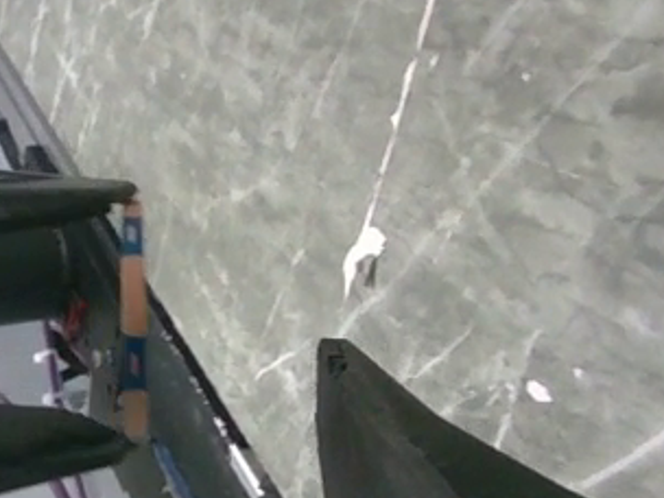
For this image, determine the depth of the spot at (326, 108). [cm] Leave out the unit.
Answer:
33.0
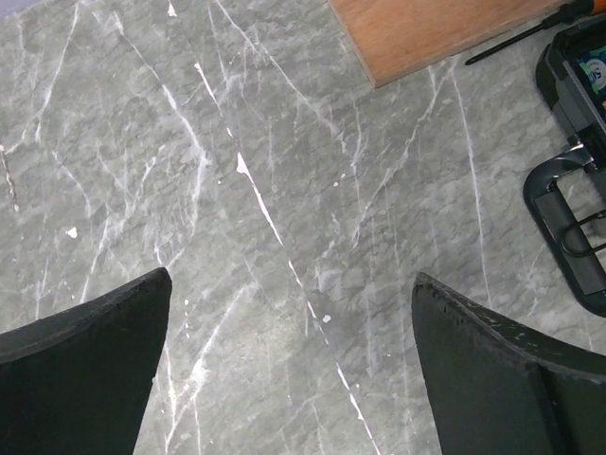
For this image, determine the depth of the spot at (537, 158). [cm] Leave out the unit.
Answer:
36.5
